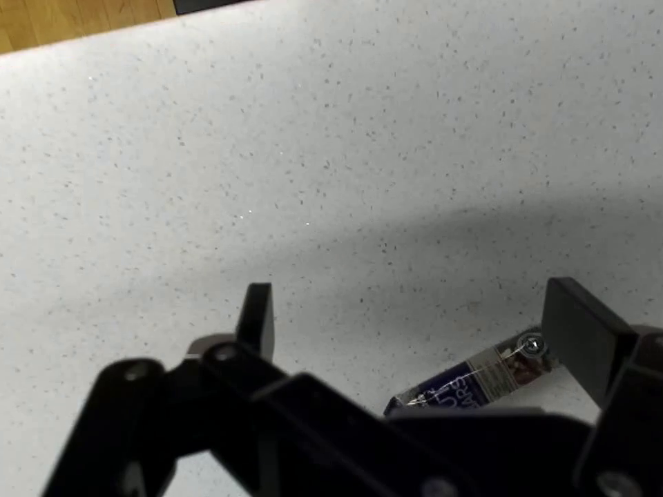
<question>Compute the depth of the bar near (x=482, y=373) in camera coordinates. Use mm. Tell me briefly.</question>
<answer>The bar near (x=482, y=373) sits about 366 millimetres away.</answer>
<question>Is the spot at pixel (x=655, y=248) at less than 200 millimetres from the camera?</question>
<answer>nope</answer>
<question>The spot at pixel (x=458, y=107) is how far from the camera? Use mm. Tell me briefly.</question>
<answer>Depth: 335 millimetres.</answer>
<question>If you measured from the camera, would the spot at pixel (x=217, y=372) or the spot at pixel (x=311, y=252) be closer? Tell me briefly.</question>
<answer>Pretty sure it's the spot at pixel (x=217, y=372).</answer>
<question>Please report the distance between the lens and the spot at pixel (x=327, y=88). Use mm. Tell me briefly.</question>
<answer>About 331 millimetres from the camera.</answer>
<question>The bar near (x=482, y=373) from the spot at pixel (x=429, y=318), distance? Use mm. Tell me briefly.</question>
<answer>~52 millimetres</answer>
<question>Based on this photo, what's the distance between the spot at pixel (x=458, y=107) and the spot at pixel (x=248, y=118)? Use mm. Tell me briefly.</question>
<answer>Around 139 millimetres, point to point.</answer>
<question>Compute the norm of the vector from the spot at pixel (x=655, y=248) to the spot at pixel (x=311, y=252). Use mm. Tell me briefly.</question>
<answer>Approximately 242 millimetres.</answer>
